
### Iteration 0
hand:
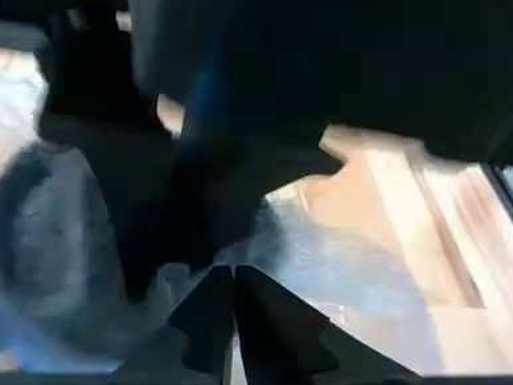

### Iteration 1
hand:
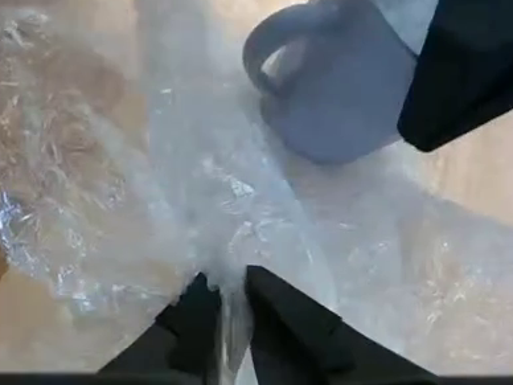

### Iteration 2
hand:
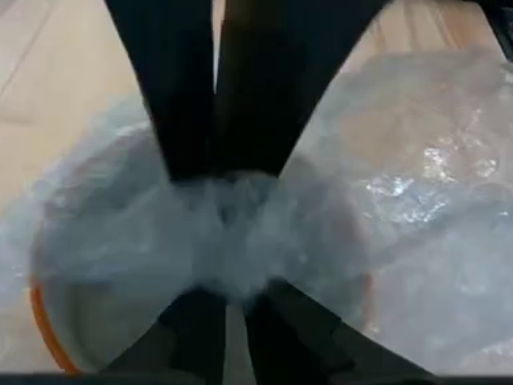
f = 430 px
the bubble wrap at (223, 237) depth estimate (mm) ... 113
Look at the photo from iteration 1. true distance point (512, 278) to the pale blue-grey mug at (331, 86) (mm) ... 184
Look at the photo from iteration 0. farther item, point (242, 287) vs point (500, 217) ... point (500, 217)
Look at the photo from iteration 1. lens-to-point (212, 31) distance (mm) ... 252
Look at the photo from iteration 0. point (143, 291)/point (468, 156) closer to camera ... point (468, 156)
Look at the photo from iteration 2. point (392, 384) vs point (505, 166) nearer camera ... point (392, 384)
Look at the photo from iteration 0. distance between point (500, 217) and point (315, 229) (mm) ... 166
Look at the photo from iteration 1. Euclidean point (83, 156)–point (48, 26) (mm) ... 75
